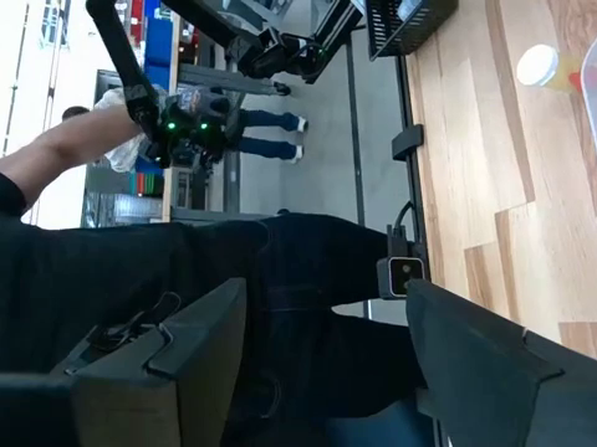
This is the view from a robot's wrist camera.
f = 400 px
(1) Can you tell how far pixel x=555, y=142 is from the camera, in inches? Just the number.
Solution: 13.3
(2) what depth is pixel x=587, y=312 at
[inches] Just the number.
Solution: 12.1
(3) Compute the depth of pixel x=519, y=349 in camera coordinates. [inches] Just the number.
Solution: 2.7
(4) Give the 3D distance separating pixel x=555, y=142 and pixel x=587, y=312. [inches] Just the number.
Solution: 5.4
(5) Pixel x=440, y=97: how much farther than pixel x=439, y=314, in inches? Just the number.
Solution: 15.2
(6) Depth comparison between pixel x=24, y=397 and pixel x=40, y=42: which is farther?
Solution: pixel x=40, y=42
